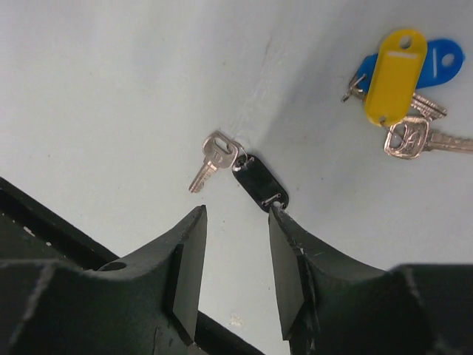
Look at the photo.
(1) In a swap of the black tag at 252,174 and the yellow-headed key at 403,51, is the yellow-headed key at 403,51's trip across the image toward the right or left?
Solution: Left.
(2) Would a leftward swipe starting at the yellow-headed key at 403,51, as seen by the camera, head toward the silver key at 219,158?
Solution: Yes.
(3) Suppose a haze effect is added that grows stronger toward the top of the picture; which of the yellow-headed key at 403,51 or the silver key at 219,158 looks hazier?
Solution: The yellow-headed key.
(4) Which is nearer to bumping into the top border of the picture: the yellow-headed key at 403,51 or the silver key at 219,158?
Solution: The yellow-headed key.
